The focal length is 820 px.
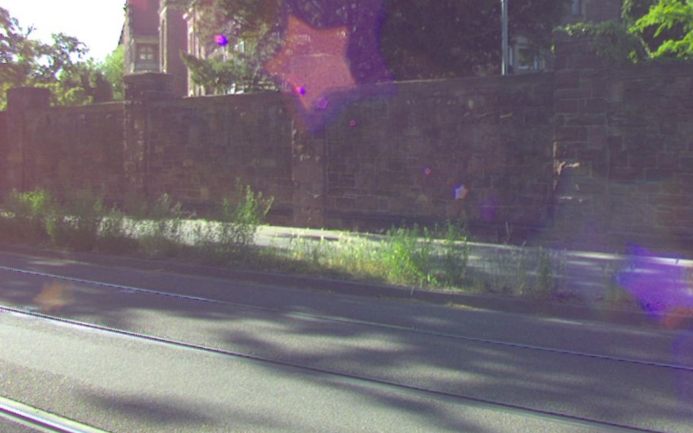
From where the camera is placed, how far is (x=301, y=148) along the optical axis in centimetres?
1349

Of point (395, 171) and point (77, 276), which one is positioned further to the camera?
point (395, 171)

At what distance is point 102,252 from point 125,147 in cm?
538

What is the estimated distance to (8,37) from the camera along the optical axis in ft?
150

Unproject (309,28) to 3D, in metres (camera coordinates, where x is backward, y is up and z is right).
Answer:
(-20.35, 4.63, -0.94)

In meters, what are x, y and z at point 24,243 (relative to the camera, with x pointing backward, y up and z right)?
(-12.82, -0.37, -4.91)

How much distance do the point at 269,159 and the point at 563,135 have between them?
561 cm

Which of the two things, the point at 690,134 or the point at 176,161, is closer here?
the point at 690,134

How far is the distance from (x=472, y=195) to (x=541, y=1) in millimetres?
9254

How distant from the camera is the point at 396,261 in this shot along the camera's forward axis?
29.2ft

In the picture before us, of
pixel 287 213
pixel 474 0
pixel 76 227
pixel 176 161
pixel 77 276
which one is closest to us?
pixel 77 276

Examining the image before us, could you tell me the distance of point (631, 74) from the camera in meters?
9.84

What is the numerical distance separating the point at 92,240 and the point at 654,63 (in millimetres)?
7887

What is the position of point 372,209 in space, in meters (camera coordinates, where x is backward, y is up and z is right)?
(-12.74, 0.13, 0.40)

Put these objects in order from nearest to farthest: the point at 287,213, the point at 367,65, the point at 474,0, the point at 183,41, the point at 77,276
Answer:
the point at 77,276
the point at 287,213
the point at 474,0
the point at 367,65
the point at 183,41

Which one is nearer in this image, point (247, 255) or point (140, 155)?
point (247, 255)

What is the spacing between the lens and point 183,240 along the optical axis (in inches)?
439

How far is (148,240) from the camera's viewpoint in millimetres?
11489

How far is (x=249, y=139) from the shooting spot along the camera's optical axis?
568 inches

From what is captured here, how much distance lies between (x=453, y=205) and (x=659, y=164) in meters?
3.04

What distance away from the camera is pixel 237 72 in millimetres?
23188

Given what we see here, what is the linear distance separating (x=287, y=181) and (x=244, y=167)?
41.9 inches

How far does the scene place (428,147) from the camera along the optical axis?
39.1ft
